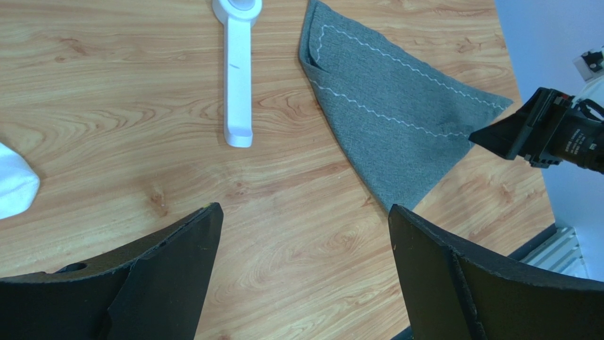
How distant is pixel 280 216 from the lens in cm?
39.4

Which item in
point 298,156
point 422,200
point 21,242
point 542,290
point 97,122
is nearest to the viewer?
point 542,290

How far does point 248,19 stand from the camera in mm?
379

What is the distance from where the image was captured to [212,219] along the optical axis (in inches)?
5.28

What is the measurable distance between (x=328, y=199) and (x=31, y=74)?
35.3 centimetres

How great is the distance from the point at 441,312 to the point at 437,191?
48.1cm

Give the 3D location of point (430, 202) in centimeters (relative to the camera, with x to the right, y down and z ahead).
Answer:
(21.2, 5.1, 52.1)

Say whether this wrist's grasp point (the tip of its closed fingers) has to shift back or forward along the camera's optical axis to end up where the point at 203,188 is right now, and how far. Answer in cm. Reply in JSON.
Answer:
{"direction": "forward", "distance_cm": 20.5}

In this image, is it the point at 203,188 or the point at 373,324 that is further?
the point at 373,324

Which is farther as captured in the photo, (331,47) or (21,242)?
(331,47)

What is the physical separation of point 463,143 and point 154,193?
1.717 ft

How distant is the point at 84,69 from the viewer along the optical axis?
0.313 meters

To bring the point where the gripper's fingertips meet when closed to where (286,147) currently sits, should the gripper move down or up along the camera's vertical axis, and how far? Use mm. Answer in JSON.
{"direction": "up", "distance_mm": 53}

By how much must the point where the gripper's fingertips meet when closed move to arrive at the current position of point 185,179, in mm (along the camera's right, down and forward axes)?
(-136, -11, 197)

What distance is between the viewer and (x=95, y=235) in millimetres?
301

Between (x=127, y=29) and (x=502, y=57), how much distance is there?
28.88 inches

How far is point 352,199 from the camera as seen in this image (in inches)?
17.64

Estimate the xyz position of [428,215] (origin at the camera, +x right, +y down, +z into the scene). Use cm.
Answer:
(20.5, 7.2, 51.5)

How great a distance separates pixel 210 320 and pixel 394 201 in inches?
11.62

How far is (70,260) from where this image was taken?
0.949 ft

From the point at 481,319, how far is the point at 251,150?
33.9 cm

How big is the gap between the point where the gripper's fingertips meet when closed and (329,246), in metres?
0.285

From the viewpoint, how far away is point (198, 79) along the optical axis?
1.202 ft

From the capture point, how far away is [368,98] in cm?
48.1

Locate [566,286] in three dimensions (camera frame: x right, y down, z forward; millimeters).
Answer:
(42, 19, 49)

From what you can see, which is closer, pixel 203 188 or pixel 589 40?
pixel 203 188

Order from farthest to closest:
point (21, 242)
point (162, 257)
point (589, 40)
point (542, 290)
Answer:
1. point (589, 40)
2. point (21, 242)
3. point (162, 257)
4. point (542, 290)
